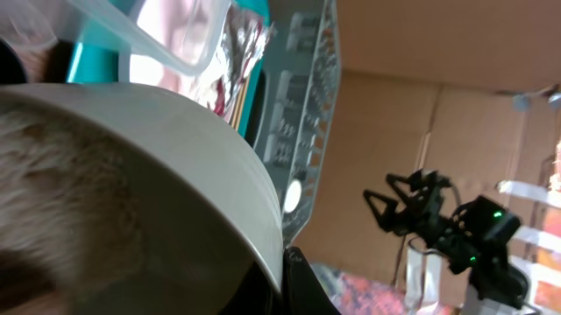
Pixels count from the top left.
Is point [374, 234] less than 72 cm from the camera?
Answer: No.
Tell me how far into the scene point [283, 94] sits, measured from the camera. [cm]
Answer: 46.4 cm.
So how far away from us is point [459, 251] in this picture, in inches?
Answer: 18.6 in.
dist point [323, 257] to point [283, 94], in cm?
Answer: 81.4 cm.
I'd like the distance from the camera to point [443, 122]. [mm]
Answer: 1054 mm.
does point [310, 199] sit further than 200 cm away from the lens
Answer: No.
